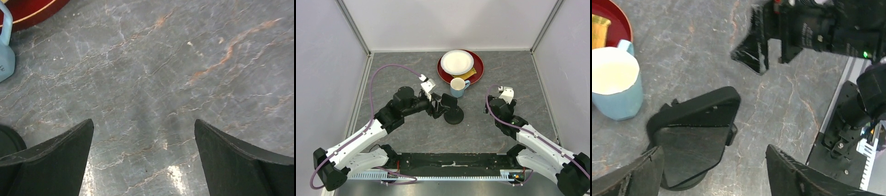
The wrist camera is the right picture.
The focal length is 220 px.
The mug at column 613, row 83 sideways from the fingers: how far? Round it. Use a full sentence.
Laterally, the mug at column 613, row 83 lies away from the gripper tips by 0.14 m to the left.

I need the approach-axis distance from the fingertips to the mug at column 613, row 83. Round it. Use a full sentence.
Only counting the approach direction, the mug at column 613, row 83 is forward of the fingertip plane by 0.16 m.

